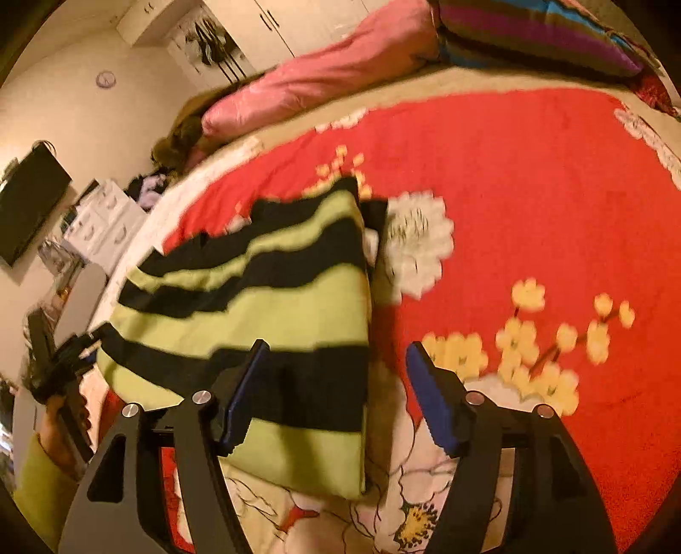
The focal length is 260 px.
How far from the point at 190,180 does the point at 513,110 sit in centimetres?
94.2

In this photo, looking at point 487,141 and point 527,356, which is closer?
point 527,356

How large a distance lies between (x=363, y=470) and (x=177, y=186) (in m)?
1.12

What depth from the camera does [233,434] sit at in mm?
66

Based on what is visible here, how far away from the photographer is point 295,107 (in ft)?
2.00

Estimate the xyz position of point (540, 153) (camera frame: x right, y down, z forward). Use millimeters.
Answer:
(200, -126, 177)

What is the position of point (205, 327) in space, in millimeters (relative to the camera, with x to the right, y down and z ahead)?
(-116, 41, 206)

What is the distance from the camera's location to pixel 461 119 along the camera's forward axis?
0.26 m

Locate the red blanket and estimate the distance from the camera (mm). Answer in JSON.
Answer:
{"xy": [531, 191], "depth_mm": 163}

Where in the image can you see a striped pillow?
(531,34)

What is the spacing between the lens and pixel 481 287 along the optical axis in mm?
149

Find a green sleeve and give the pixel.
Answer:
[38,481]

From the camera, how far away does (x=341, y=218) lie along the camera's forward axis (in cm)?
17.3

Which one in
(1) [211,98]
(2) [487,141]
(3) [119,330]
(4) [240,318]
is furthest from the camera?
(1) [211,98]

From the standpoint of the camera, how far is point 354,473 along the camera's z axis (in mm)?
97

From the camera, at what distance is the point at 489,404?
6.9 cm

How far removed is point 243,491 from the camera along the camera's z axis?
0.13m

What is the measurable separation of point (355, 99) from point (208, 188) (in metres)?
0.40

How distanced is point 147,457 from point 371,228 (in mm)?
204

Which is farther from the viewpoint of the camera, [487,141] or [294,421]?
[487,141]
